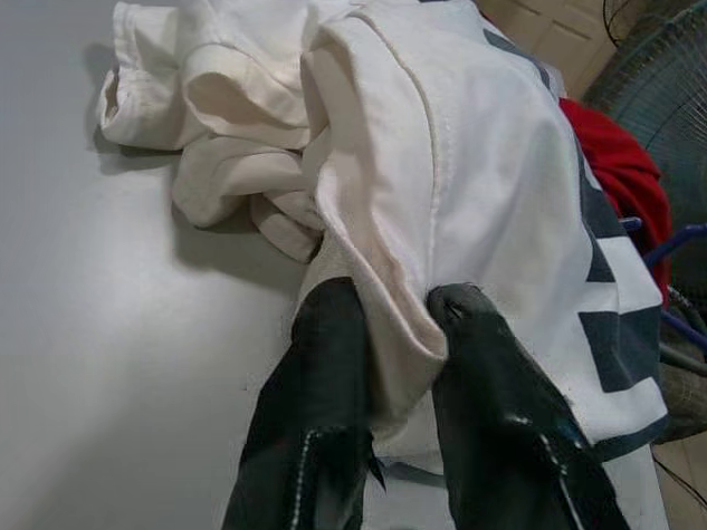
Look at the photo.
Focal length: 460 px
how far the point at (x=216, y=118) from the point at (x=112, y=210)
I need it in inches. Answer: 2.3 inches.
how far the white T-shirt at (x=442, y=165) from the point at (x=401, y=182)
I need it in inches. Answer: 0.6 inches.
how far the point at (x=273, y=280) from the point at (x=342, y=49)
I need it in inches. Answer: 4.2 inches.
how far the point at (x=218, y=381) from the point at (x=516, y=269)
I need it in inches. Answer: 4.1 inches.
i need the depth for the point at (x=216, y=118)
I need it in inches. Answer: 7.5 inches.
